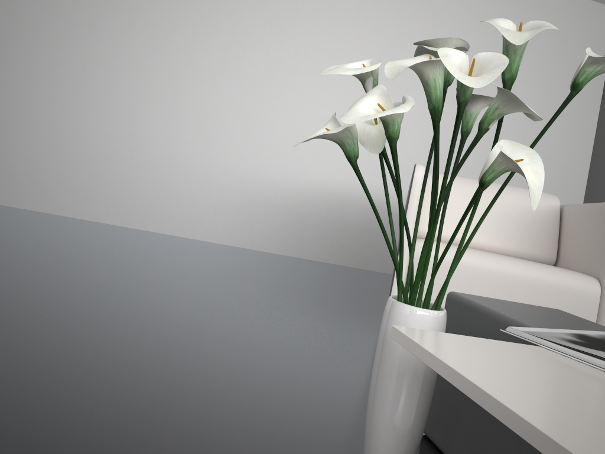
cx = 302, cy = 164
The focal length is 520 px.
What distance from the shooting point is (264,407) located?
1109 millimetres

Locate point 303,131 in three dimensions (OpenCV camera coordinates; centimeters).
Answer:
(1, -24, 377)

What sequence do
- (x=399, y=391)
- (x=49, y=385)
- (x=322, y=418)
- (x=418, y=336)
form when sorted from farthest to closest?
(x=322, y=418), (x=49, y=385), (x=399, y=391), (x=418, y=336)

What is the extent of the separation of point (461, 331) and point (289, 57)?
9.61ft

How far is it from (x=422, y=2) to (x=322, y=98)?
1.09 metres

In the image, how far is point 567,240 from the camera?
89.3 inches

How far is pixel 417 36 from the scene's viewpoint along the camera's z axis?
3.97 meters

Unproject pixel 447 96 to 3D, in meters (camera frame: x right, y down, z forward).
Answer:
(1.12, -0.53, 4.01)

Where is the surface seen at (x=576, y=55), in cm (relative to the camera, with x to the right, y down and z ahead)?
(225, -90, 427)

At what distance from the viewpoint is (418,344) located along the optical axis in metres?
0.62

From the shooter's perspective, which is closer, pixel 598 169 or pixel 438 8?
pixel 438 8

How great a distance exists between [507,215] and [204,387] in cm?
175

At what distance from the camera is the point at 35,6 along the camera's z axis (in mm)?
3388

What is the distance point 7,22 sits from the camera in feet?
11.0

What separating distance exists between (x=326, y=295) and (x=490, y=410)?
2.08 m

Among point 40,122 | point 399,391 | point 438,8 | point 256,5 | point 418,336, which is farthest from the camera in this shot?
point 438,8

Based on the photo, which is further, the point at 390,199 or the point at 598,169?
the point at 598,169

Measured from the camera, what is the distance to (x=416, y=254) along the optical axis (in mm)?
1916

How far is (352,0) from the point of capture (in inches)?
152

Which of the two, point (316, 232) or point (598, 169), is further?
point (598, 169)

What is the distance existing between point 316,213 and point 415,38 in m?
1.53

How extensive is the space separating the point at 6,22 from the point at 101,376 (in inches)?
119

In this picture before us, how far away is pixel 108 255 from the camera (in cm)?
240
